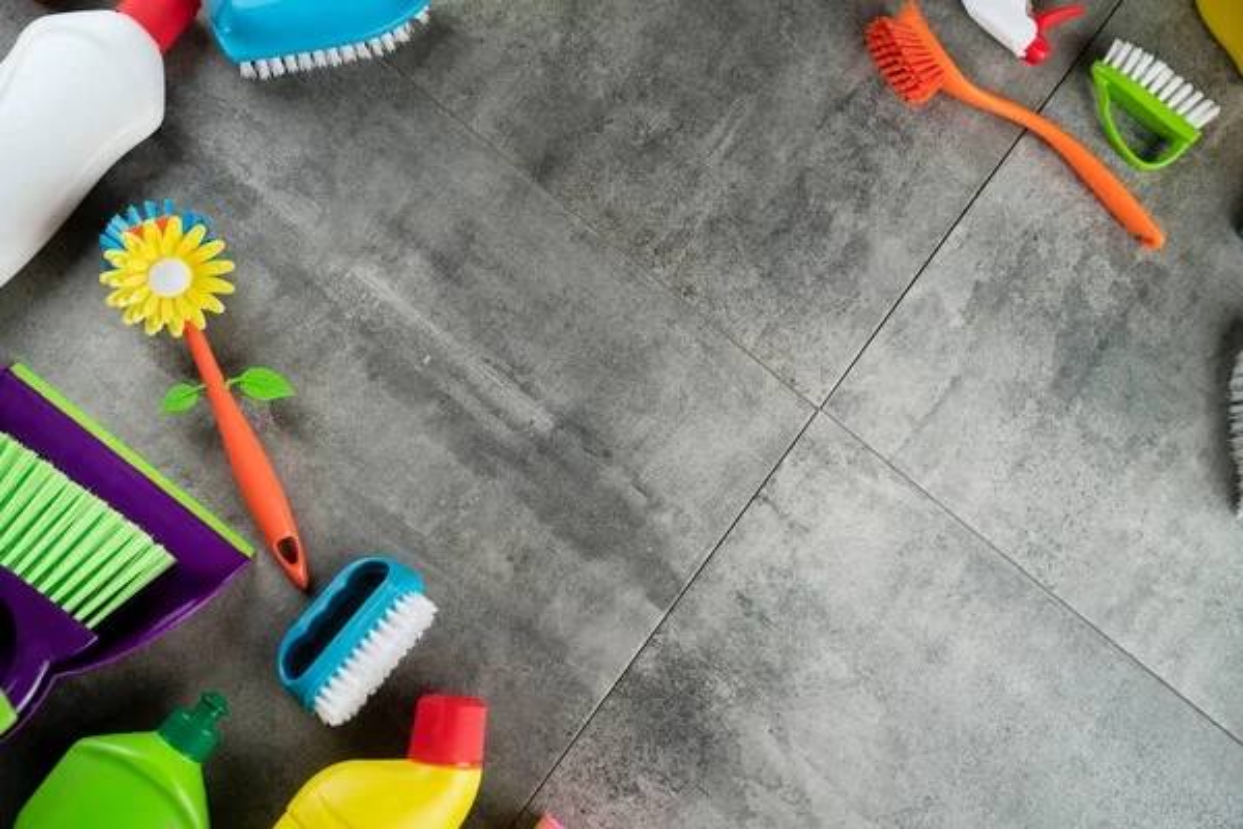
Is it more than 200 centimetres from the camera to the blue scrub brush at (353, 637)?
no
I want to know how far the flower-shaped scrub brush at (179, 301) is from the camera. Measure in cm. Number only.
95.8
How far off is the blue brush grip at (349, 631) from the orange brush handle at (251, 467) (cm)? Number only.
12.0
